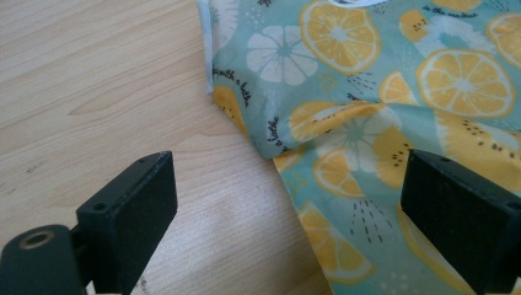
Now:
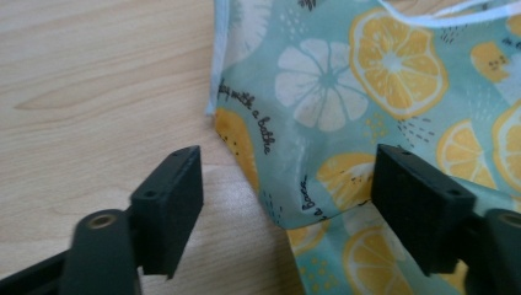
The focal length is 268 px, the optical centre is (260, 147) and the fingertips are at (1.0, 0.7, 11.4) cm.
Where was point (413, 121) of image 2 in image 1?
[359, 75]
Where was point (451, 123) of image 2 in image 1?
[386, 74]
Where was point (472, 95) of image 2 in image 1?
[398, 53]
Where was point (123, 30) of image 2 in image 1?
[136, 47]
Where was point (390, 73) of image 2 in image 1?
[338, 41]
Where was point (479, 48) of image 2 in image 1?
[406, 15]
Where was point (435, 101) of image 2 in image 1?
[373, 60]
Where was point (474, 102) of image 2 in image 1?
[400, 58]
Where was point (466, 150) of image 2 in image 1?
[399, 91]
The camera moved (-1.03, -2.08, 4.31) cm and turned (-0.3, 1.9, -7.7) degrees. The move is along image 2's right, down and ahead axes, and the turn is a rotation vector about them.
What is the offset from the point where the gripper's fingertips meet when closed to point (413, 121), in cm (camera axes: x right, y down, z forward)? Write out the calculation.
Match in image 1: (359, 75)
Lens distortion: small
Without the rotation = (359, 75) rotated by (0.3, -1.9, 7.7) degrees = (358, 88)
Disparity in x = 358 - 413 = -55 px
Pixels from centre = 358 - 260 = 98 px
Depth = (focal length * move right - pixels from centre * move ahead) / disparity = (268 * (-1.03) - 98 * 4.31) / (-55) = (-276.04 - 422.38) / (-55) = -698.42 / (-55) = 12.7 cm
Right of the camera = (x - centre x) * depth / focal length = (413 - 260) * 12.7 / 268 = 7.3 cm
Down from the camera = (y - centre y) * depth / focal length = (121 - 147) * 12.7 / 268 = -1.2 cm
Offset = (right, down, depth) - fingertips = (7.3, -1.2, 12.7) - (1.0, 0.7, 11.4) = (6.3, -1.9, 1.3) cm
If I closed now, would that point be between the fingertips? no
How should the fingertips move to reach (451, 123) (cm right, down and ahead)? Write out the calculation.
Match in image 1: (386, 74)
Lens distortion: small
Without the rotation = (386, 74) rotated by (0.3, -1.9, 7.7) degrees = (384, 90)
Disparity in x = 384 - 451 = -67 px
Pixels from centre = 384 - 260 = 124 px
Depth = (focal length * move right - pixels from centre * move ahead) / disparity = (268 * (-1.03) - 124 * 4.31) / (-67) = (-276.04 - 534.44) / (-67) = -810.48 / (-67) = 12.1 cm
Right of the camera = (x - centre x) * depth / focal length = (451 - 260) * 12.1 / 268 = 8.6 cm
Down from the camera = (y - centre y) * depth / focal length = (123 - 147) * 12.1 / 268 = -1.1 cm
Offset = (right, down, depth) - fingertips = (8.6, -1.1, 12.1) - (1.0, 0.7, 11.4) = (7.6, -1.8, 0.7) cm
If I closed now, would that point be between the fingertips? no
